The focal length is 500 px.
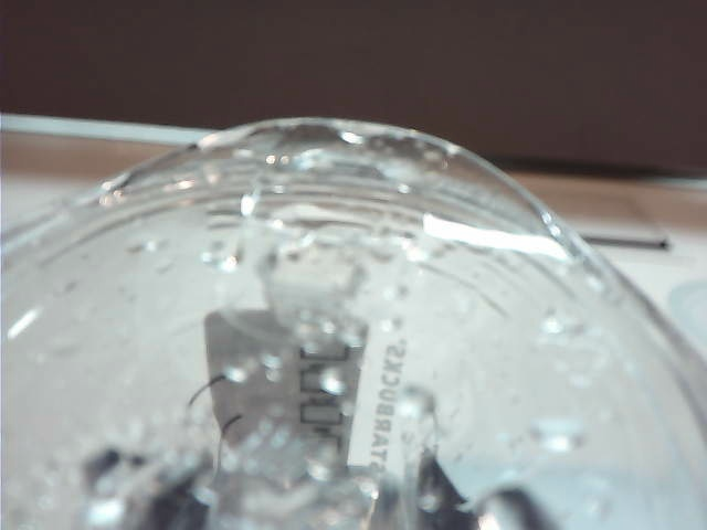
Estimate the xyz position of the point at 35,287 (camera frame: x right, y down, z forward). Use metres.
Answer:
(-0.219, 0.014, 0.338)

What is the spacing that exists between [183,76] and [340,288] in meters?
0.26

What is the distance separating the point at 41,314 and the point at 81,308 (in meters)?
0.02

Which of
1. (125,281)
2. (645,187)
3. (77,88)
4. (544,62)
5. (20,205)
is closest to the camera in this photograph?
(125,281)

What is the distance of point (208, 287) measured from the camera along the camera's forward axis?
1.165 feet

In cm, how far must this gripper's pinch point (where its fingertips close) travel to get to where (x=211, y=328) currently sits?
24.5

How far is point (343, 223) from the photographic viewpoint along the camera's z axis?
1.422ft

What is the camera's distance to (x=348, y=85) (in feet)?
1.53

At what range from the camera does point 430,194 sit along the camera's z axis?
48.2cm

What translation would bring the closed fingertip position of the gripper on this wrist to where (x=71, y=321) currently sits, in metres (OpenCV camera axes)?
(-0.174, -0.003, 0.222)

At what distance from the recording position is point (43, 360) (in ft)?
0.95

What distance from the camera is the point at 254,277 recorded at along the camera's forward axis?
0.37 meters

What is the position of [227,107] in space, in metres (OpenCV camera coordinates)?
(-0.131, -0.153, 0.484)

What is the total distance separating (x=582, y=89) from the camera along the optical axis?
0.46 metres

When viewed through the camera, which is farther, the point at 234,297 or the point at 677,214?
the point at 677,214

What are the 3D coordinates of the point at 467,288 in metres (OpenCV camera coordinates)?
(0.080, 0.017, 0.380)

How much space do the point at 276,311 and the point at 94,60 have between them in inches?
12.29

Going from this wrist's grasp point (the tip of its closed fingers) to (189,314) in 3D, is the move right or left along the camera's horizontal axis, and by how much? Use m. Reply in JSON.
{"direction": "left", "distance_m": 0.106}

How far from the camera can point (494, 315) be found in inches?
14.11

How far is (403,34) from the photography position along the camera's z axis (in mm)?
438

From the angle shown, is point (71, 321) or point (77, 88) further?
point (77, 88)

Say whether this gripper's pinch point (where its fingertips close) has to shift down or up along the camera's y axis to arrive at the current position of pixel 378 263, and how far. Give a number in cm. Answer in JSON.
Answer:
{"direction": "up", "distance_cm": 4.0}

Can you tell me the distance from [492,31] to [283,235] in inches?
9.86

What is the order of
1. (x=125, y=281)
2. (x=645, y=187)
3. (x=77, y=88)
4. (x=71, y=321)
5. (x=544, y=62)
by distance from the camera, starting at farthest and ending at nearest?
(x=645, y=187)
(x=77, y=88)
(x=544, y=62)
(x=125, y=281)
(x=71, y=321)

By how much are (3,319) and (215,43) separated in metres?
0.28

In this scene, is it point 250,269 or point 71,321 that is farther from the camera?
point 250,269

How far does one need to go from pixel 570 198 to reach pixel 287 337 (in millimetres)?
314
